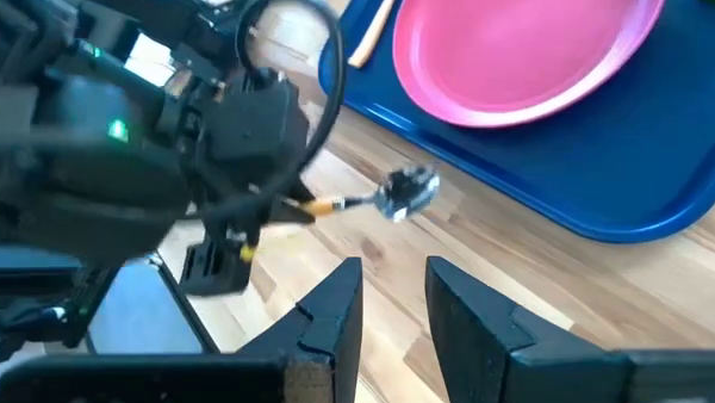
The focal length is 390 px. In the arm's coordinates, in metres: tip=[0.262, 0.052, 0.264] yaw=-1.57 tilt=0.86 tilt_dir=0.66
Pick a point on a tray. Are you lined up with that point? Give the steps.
Tray: at (620, 165)
Going straight down, the gripper lands at: (562, 301)
Offset right in the image ≈ 0.059 m
Offset up in the image ≈ 0.111 m
Image right, in the arm's axes = (cos(yaw), sin(yaw)) = (cos(-1.57), sin(-1.57)) = (0.001, -1.000)
Image up, in the arm's axes = (-sin(yaw), cos(yaw)) = (1.000, 0.001)
Move = offset right · image right + offset up · image up = 0.059 · (0.001, -1.000) + 0.111 · (1.000, 0.001) = (0.111, -0.059) m
New position = tip + move = (0.262, 0.052) + (0.111, -0.059) = (0.373, -0.007) m
Distance to move = √(0.111² + (-0.059)²) = 0.126 m
Lined up (within 0.02 m)? 0.126 ≥ 0.02, so no
